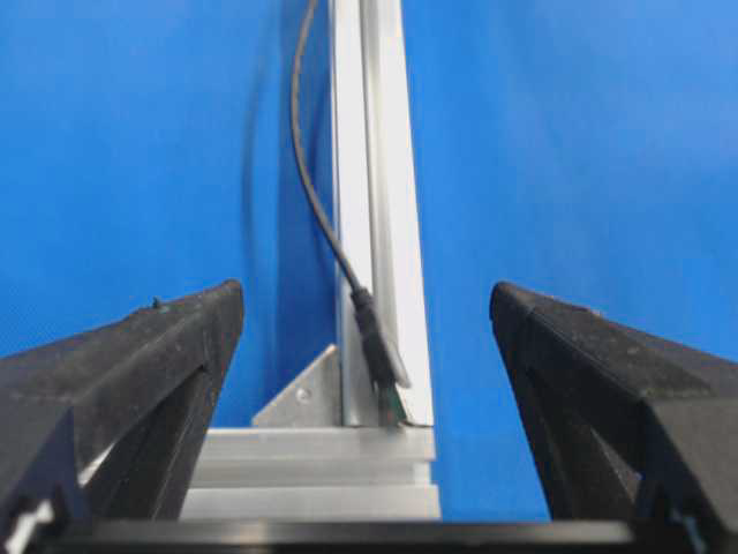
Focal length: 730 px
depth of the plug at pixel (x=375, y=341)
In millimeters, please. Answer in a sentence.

The distance from the camera to the plug at pixel (x=375, y=341) is 250 mm.

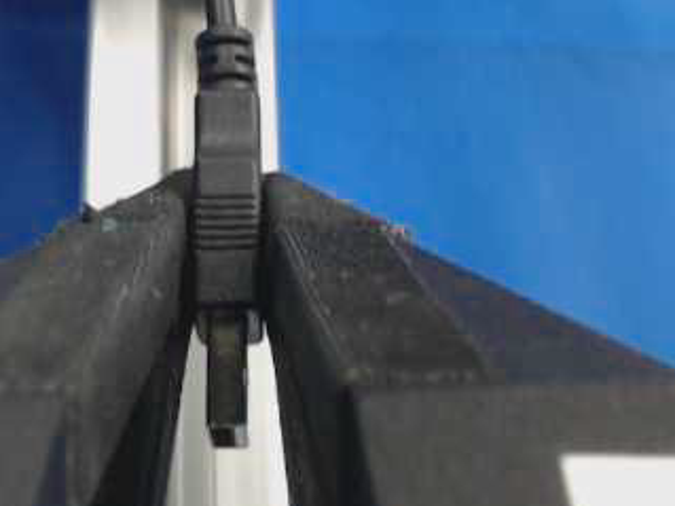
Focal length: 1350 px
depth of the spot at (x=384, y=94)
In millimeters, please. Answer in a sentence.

The distance from the camera to the spot at (x=384, y=94) is 243 mm.

